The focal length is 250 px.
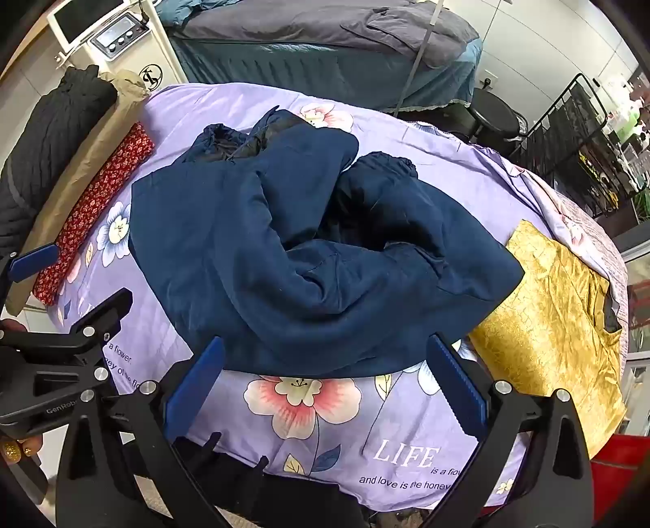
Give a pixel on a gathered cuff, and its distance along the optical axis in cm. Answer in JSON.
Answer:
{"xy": [390, 160], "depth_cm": 30.7}

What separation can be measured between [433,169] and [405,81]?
21.49 inches

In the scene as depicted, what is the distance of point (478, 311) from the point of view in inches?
10.18

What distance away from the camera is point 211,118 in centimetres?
47.1

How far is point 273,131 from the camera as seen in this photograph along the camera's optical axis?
357mm

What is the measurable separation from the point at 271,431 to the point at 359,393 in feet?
0.490

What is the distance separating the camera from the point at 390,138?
466 millimetres

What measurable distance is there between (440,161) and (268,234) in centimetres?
45.1

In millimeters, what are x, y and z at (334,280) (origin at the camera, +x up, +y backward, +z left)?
(-10, -168, -7)

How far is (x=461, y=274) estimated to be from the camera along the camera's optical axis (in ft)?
0.824

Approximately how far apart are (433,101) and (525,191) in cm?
69.1

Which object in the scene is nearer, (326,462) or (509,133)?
(326,462)

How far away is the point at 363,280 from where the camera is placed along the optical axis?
179 millimetres

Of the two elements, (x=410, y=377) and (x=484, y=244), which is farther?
(x=410, y=377)

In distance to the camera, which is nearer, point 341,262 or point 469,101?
point 341,262

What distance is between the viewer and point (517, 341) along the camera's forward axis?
27.8 centimetres

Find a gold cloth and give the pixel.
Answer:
[556,317]

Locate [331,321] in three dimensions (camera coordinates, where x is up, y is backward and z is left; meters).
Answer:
(-0.042, -0.183, -0.005)

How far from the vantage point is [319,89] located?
93.3cm
